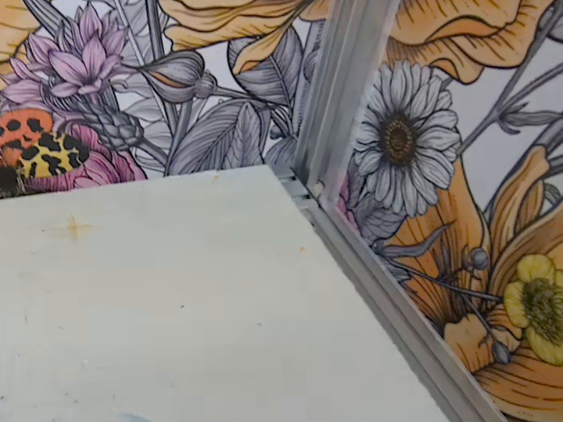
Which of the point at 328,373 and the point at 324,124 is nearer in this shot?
the point at 328,373

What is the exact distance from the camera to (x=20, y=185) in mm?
464

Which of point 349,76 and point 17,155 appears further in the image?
point 349,76

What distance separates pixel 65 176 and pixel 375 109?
28.9 centimetres

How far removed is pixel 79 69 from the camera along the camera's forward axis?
0.43 metres

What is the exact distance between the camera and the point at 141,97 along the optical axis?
0.47 metres

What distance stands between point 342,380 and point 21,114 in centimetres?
32.1

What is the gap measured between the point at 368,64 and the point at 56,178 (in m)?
0.30

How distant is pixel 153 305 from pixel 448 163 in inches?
9.66

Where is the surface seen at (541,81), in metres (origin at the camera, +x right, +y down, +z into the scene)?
(0.147, -0.072, 0.394)

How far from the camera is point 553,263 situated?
0.40 m

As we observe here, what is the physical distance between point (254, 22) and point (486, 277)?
0.26 m

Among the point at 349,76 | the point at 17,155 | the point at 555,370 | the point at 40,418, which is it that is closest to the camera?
the point at 40,418

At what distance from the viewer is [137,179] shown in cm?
52.4

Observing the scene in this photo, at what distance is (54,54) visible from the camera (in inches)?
16.23

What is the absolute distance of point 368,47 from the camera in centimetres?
51.2

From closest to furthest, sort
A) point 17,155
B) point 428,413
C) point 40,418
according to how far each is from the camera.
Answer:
point 40,418 → point 428,413 → point 17,155

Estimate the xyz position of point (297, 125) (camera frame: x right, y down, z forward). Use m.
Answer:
(0.009, -0.079, 0.569)

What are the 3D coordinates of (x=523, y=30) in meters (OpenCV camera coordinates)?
(0.139, -0.104, 0.401)

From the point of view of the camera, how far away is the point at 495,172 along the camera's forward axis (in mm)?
430

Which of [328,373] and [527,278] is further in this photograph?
[527,278]

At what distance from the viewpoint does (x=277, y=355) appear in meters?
0.38

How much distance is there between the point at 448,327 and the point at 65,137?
0.35 metres
